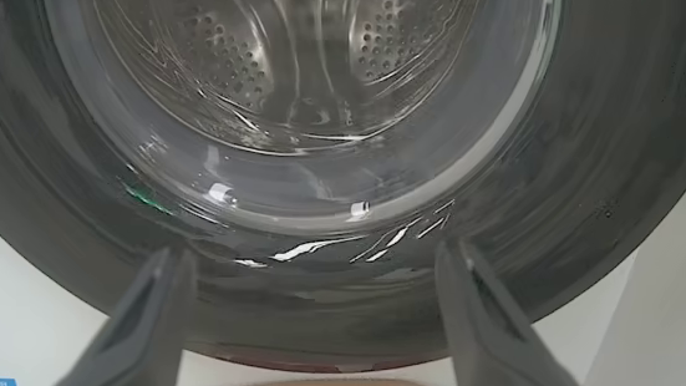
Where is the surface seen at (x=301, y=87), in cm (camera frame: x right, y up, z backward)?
(-2.9, 7.6, -44.8)

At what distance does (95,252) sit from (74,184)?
50 millimetres

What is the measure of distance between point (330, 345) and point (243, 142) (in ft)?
0.535

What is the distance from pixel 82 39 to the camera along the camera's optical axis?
403mm

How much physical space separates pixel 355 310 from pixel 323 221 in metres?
0.069

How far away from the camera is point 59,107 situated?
1.309 ft

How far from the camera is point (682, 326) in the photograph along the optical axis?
884 millimetres

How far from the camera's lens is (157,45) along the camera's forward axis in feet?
1.392

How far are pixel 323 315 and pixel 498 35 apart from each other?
0.743ft

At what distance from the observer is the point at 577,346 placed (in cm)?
54.8

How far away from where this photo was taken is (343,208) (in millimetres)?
453

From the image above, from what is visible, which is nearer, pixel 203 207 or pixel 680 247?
pixel 203 207

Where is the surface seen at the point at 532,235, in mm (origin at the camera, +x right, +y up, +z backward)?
(130, -30, -415)

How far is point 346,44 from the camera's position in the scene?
43.4cm

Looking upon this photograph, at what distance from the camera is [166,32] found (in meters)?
0.422

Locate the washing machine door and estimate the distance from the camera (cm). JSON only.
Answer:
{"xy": [633, 32], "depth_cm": 35.9}

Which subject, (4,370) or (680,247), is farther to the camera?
(680,247)

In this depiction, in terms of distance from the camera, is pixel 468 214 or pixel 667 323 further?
pixel 667 323
